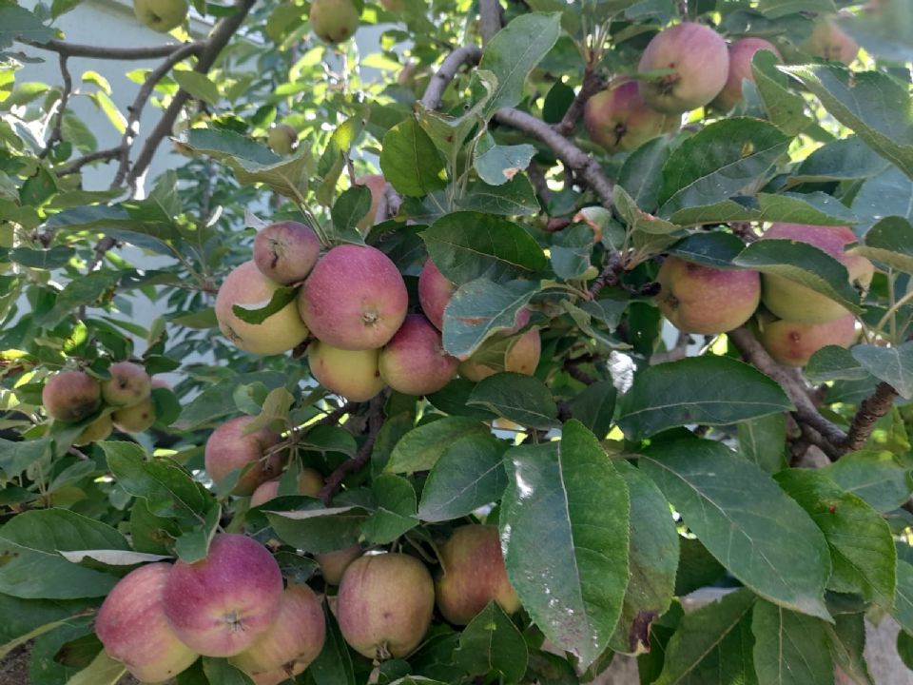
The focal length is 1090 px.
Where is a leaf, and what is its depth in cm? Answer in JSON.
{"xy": [568, 538], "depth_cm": 44.7}
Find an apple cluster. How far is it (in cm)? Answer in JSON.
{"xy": [104, 399], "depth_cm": 84.8}
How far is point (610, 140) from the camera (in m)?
0.822
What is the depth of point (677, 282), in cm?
61.5
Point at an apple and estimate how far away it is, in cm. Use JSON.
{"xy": [224, 596], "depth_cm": 50.7}
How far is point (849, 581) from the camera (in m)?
0.507
